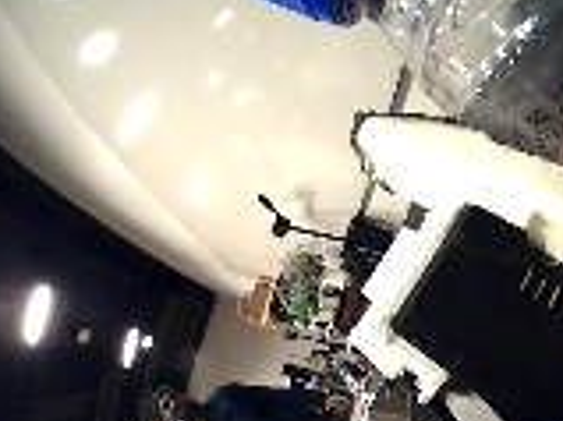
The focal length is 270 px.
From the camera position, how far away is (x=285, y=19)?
578 mm

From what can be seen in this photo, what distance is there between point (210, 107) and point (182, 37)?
27.8 cm

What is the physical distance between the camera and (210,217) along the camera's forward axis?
1.96 metres

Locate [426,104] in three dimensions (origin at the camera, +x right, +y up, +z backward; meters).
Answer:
(0.345, 0.278, -0.613)

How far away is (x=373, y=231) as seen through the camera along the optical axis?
1187mm

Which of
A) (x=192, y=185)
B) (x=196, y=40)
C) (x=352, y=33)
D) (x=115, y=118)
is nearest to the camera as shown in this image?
(x=352, y=33)

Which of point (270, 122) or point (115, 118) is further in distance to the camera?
point (115, 118)

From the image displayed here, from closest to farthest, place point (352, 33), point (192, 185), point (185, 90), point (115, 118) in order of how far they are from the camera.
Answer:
point (352, 33)
point (185, 90)
point (115, 118)
point (192, 185)

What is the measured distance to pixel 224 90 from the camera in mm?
854

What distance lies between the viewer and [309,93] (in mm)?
749

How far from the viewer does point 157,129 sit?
3.863ft

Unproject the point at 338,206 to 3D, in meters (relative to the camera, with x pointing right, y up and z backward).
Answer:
(0.251, 0.021, -1.219)

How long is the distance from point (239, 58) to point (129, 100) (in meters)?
0.61

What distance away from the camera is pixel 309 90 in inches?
29.09

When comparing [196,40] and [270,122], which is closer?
[196,40]

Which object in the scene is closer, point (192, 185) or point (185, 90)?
point (185, 90)

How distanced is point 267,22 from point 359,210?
823mm

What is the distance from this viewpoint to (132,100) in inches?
41.22

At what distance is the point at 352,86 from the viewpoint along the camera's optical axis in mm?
673

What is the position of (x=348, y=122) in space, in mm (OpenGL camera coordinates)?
(188, 263, -782)

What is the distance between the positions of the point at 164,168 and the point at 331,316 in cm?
126.3

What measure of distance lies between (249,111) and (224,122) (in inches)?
5.41

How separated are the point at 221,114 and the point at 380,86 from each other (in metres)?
0.56
